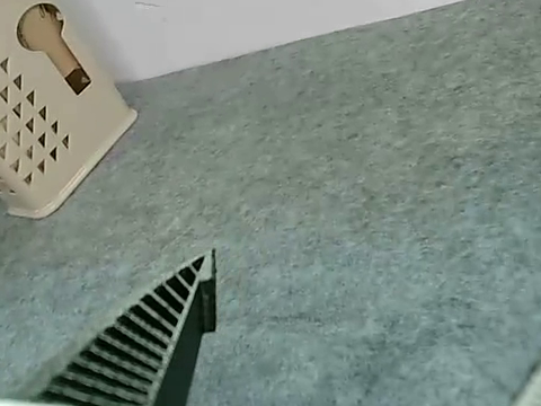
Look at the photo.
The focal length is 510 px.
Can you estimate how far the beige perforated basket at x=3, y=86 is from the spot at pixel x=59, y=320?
18.4 cm
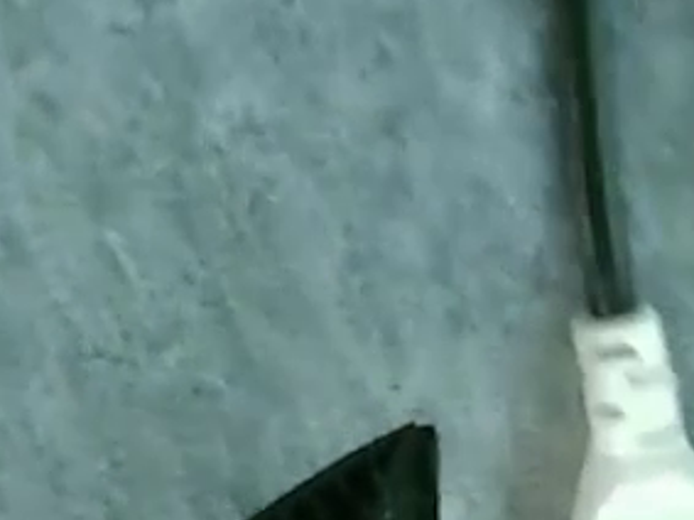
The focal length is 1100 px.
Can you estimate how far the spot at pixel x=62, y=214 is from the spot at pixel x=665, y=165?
6.7 cm
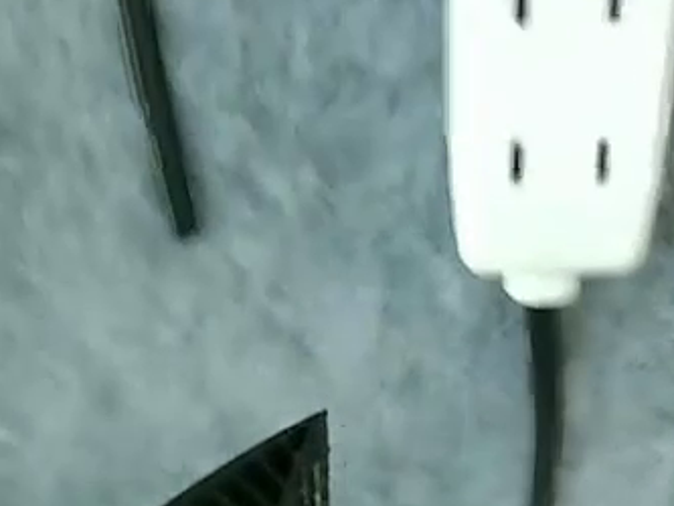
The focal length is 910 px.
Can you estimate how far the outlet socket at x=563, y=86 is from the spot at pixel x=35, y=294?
9.5 cm
